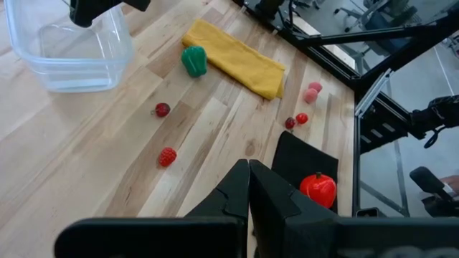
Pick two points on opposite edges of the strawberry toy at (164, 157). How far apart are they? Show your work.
Physical size ~ 2.7 cm
Edge pixels: (160, 163), (173, 149)
Size in the image = sqrt((173 - 160)**2 + (163 - 149)**2) = 19 px
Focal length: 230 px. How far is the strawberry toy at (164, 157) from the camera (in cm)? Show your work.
Depth = focal length * physical size / size in the image = 230 * 2.7 / 19 = 32.7 cm
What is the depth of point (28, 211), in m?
0.251
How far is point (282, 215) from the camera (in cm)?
6.0
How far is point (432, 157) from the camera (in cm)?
267.7
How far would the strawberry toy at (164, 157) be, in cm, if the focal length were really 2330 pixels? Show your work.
Depth = focal length * physical size / size in the image = 2330 * 2.7 / 19 = 331.1 cm
